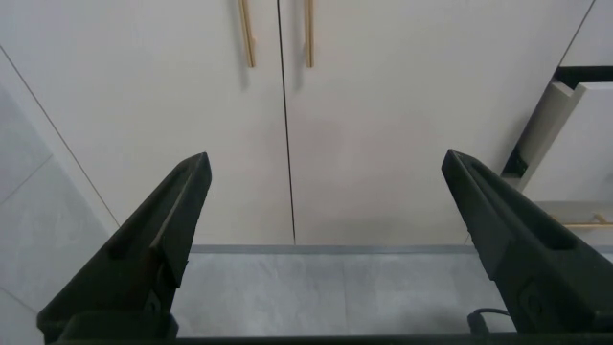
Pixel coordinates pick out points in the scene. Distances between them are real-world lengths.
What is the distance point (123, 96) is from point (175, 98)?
0.276ft

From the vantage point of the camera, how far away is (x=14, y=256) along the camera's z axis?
0.521m

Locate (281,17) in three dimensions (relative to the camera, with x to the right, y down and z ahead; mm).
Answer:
(-33, -205, 402)

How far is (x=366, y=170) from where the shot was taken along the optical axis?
578mm

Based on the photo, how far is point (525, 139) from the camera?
1.743 ft

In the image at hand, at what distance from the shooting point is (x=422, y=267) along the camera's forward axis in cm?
82.0

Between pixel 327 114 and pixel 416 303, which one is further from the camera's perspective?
pixel 416 303

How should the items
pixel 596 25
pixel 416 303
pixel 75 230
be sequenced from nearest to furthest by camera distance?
pixel 596 25
pixel 75 230
pixel 416 303

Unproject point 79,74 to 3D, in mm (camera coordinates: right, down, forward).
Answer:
(-342, -153, 463)

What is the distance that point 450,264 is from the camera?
0.823 metres

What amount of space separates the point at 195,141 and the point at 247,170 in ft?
0.343

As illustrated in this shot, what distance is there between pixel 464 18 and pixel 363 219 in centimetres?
41.3

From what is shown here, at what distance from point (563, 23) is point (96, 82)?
662mm

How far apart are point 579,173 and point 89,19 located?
77.2cm

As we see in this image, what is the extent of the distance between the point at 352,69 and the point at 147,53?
29.4cm

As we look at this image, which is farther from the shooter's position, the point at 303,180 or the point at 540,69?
the point at 303,180

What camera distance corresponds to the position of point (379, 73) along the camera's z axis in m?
0.452

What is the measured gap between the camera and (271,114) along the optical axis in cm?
50.1

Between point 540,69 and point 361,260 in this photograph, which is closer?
point 540,69

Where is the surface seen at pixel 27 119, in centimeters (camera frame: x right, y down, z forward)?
(-47.6, -9.6, 52.4)

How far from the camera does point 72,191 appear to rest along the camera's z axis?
0.625 meters

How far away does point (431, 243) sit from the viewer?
0.728 m

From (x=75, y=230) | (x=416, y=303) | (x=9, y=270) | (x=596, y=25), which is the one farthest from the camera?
(x=416, y=303)
